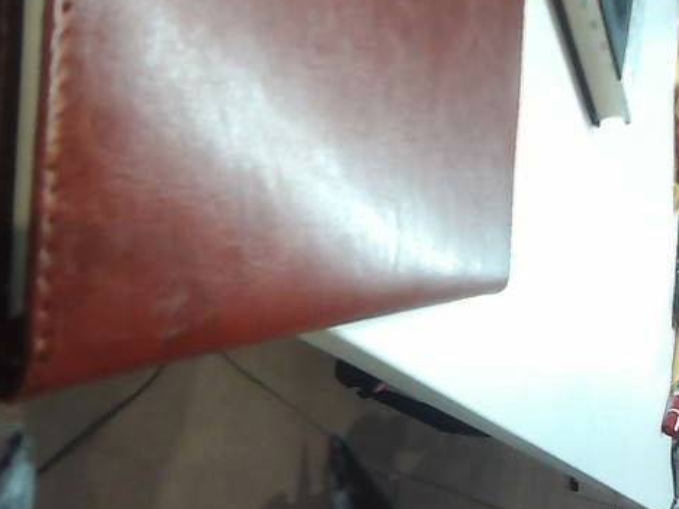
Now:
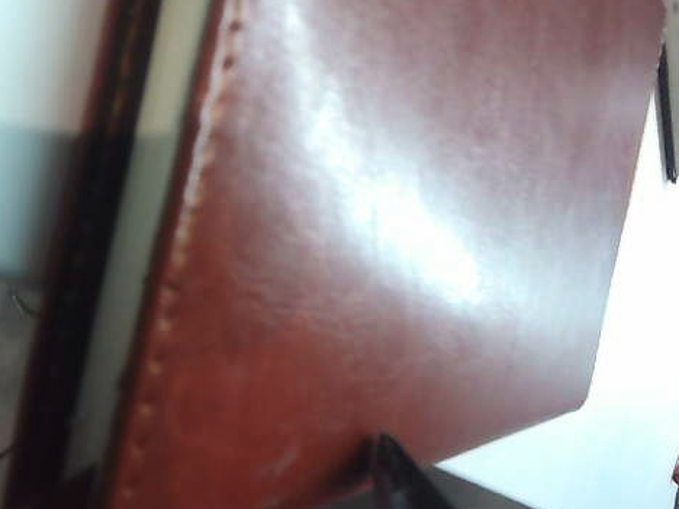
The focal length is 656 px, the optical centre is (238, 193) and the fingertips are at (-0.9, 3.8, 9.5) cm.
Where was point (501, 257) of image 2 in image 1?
[367, 149]
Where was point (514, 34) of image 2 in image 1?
out of view
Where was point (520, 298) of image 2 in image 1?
[397, 184]
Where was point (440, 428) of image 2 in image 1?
[330, 289]
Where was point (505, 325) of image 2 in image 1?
[384, 208]
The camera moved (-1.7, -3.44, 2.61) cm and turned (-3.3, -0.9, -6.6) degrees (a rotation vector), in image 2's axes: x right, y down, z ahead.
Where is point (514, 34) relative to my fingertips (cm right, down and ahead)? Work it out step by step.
Match in image 1: out of view, so can't triangulate
Estimated depth ≈ 12.8 cm
Right of the camera = (x − centre x) × depth / focal length = (514 − 238) × 12.8 / 656 = 5.4 cm
Down from the camera = (y − centre y) × depth / focal length = (34 − 193) × 12.8 / 656 = -3.1 cm
From the fingertips = (right, down, depth) − fingertips = (5.4, -3.1, 12.8) − (-0.9, 3.8, 9.5) = (6.3, -6.9, 3.3) cm
Between the fingers? no
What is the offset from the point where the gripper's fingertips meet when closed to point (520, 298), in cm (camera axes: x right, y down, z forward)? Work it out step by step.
Match in image 1: (397, 184)
Lens distortion: small
Without the rotation = (397, 184) rotated by (3.3, 0.9, 6.6) degrees = (410, 165)
Parallax in y = 165 − 298 = -133 px
Pixels from centre = 165 − 193 = -28 px
Depth = (focal length × move down − pixels from centre × move ahead) / parallax = (656 × (-3.44) − (-28) × 2.61) / (-133) = (-2256.64 − (-73.08)) / (-133) = -2183.56 / (-133) = 16.4 cm
Right of the camera = (x − centre x) × depth / focal length = (520 − 238) × 16.4 / 656 = 7.0 cm
Down from the camera = (y − centre y) × depth / focal length = (298 − 193) × 16.4 / 656 = 2.6 cm
From the fingertips = (right, down, depth) − fingertips = (7.0, 2.6, 16.4) − (-0.9, 3.8, 9.5) = (7.9, -1.2, 6.9) cm
Between the fingers? no
